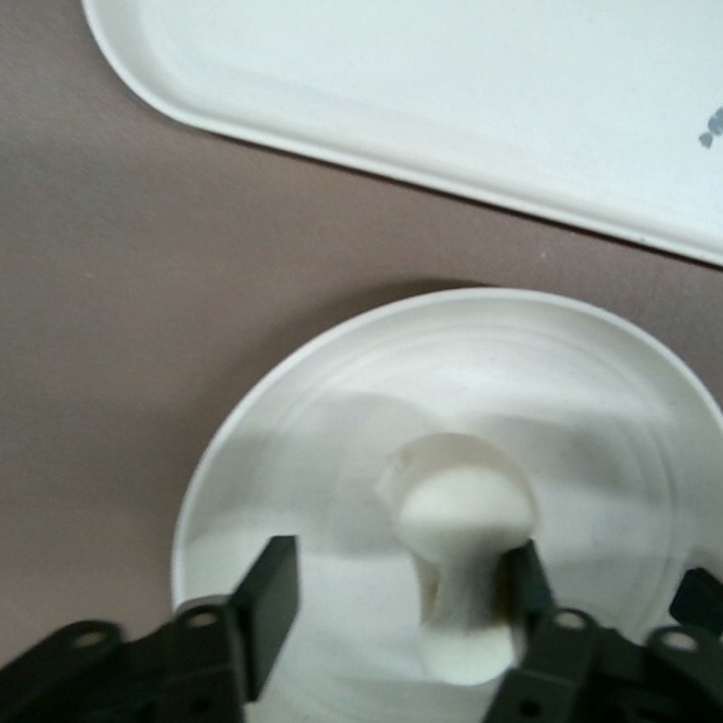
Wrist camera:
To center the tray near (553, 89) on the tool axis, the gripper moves 0.047 meters right and 0.148 meters up.
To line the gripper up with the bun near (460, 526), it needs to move 0.016 meters right.
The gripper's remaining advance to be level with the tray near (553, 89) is 0.033 meters.
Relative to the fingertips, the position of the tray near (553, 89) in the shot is higher.
